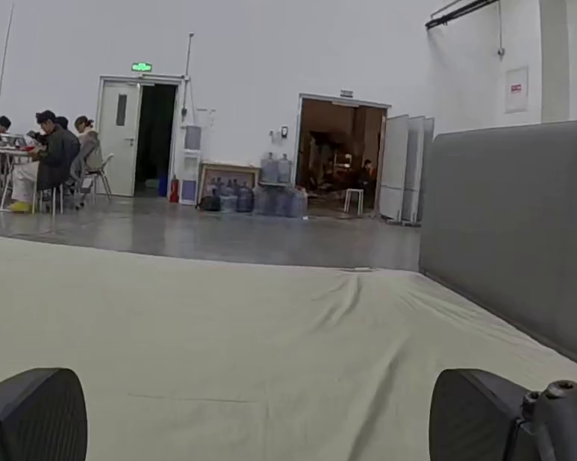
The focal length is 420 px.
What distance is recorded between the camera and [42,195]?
15.791 ft

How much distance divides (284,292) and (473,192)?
634 mm

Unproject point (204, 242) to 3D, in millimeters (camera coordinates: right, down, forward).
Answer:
(-887, 131, 4465)

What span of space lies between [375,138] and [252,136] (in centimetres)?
243.7

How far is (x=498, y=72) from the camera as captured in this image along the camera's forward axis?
7670 millimetres

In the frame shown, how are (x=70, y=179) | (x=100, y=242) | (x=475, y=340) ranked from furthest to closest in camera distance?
(x=70, y=179), (x=100, y=242), (x=475, y=340)

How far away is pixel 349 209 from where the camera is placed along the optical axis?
8.21 m

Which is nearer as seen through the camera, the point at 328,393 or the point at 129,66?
the point at 328,393

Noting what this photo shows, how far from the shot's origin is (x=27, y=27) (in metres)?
6.01

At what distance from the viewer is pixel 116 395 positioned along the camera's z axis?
0.56m

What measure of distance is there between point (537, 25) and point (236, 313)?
27.220 ft

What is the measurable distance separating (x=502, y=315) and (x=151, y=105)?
7007 mm

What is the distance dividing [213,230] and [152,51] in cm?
366.7

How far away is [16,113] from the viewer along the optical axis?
6241 millimetres

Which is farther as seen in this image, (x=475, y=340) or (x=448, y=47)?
(x=448, y=47)

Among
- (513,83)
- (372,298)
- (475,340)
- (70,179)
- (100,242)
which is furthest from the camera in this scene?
(513,83)

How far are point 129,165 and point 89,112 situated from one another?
118.3cm

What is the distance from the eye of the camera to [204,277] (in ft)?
4.07

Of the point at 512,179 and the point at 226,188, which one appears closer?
the point at 512,179

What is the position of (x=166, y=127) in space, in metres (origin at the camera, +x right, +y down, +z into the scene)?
(-2.135, -1.774, 7.039)

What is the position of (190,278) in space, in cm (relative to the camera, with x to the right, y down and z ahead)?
(-28.1, 14.3, 120.6)

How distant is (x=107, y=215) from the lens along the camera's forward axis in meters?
5.13

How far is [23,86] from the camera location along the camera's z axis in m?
6.19
